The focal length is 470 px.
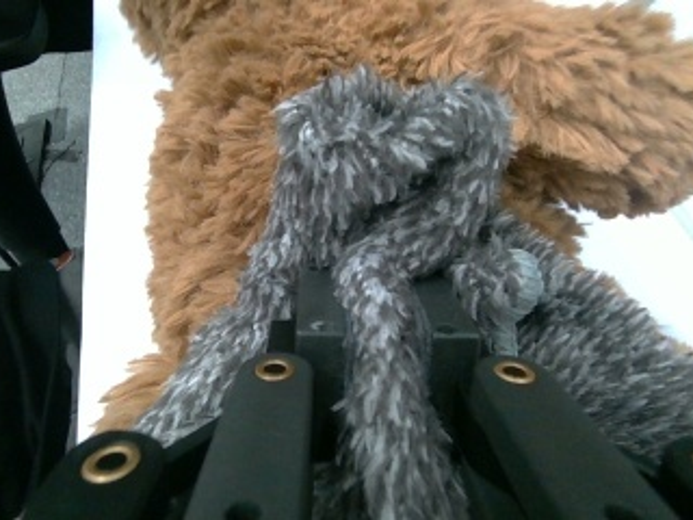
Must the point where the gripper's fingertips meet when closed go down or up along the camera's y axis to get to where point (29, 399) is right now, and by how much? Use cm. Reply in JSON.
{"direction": "down", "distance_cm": 7.8}

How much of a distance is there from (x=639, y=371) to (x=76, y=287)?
38.4 centimetres

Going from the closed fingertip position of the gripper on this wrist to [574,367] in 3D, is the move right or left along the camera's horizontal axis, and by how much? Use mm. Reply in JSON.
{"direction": "right", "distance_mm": 41}

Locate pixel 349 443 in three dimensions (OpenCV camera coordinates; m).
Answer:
(0.000, 0.027, 0.069)

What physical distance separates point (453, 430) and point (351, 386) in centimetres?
1.8

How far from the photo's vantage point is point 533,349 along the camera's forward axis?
94 millimetres

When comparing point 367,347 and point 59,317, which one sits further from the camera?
point 59,317

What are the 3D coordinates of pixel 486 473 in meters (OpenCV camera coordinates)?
(0.019, 0.029, 0.065)

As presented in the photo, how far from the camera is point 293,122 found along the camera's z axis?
0.090m

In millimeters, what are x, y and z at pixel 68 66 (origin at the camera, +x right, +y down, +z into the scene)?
(-908, -632, 1473)

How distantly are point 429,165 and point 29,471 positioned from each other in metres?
0.296

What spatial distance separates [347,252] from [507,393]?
0.124 ft

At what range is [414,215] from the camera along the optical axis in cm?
9.0

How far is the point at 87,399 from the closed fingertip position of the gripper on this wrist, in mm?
168

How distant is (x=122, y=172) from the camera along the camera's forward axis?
0.281 m

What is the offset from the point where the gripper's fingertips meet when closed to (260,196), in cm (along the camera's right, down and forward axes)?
(-3.0, -2.9, 3.9)

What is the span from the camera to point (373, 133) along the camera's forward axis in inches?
3.42

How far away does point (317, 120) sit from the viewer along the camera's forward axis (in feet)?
0.291

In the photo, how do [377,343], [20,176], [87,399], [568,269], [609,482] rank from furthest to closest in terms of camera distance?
[20,176], [87,399], [568,269], [377,343], [609,482]

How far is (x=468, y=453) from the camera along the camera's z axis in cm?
7.1

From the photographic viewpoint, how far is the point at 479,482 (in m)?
0.066

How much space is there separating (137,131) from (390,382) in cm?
28.8

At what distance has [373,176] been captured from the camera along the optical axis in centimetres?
8.6

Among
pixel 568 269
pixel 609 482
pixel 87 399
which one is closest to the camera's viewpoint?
pixel 609 482

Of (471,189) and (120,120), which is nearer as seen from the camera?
(471,189)

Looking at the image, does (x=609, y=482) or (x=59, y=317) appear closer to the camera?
(x=609, y=482)

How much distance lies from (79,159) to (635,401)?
1.438m
